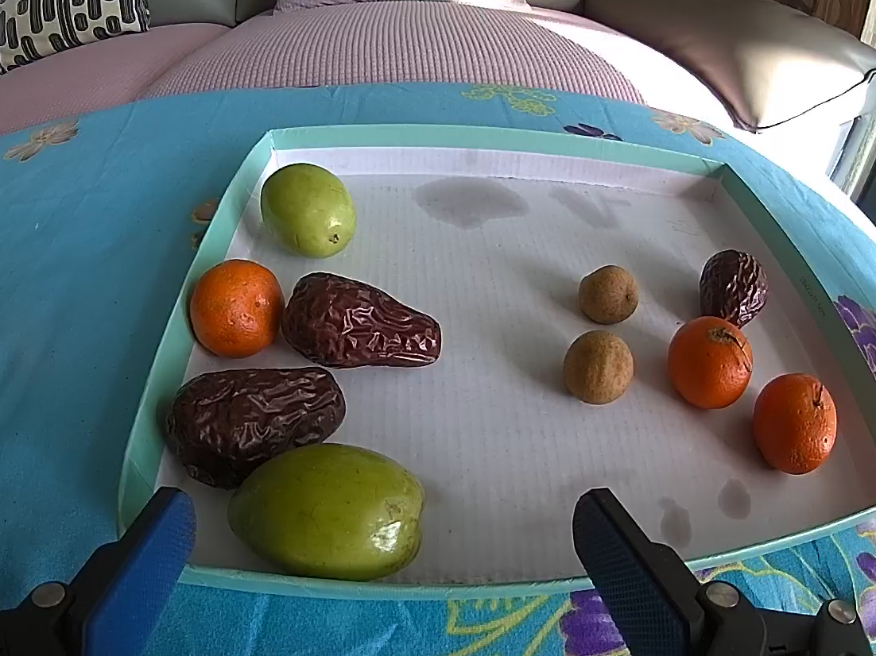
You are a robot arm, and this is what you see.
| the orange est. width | 34 mm |
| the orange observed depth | 165 mm |
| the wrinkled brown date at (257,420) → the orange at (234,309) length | 47 mm |
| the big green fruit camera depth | 112 mm |
